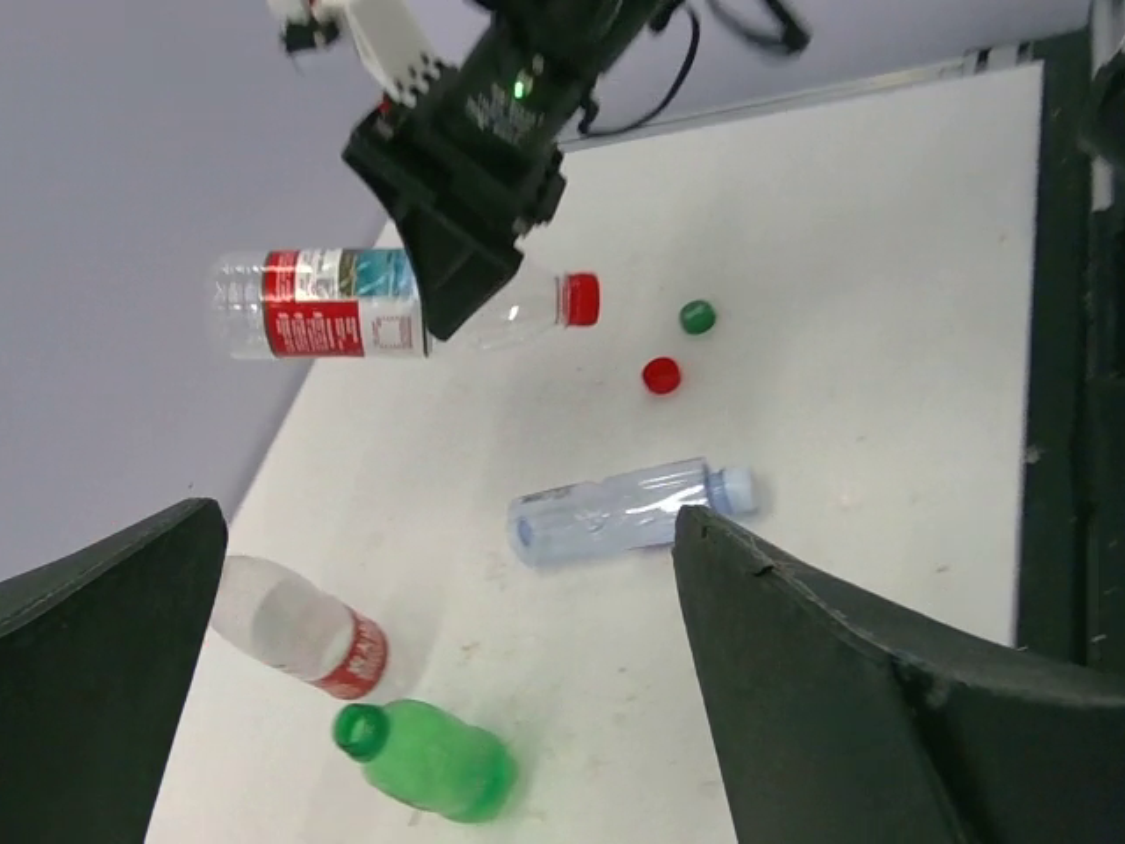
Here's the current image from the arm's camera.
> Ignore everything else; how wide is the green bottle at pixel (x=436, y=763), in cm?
5.6
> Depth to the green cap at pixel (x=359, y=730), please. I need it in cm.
42.7
